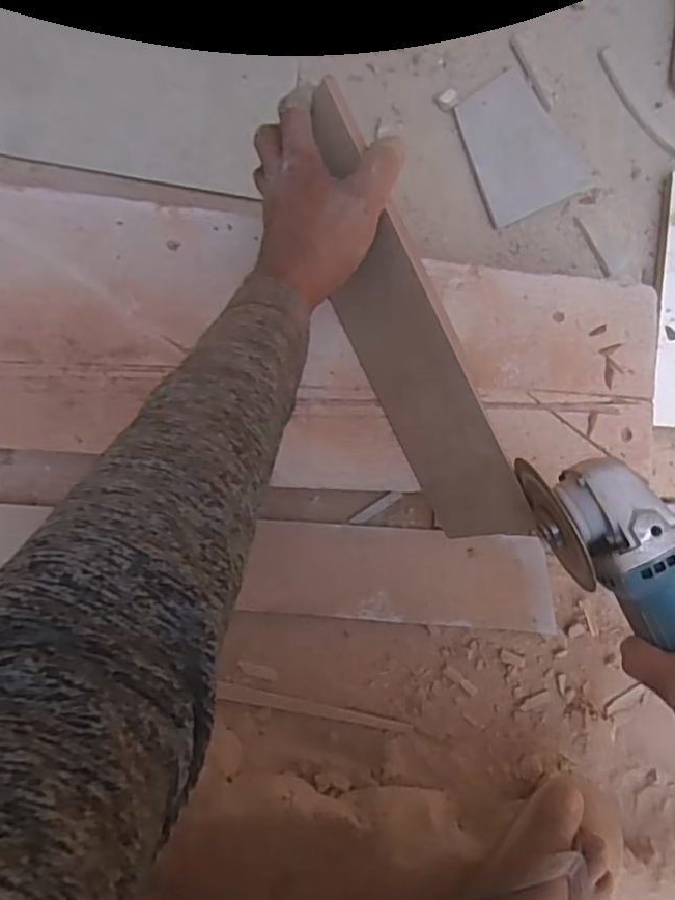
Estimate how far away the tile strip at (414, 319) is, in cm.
46.3
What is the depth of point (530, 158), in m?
0.62
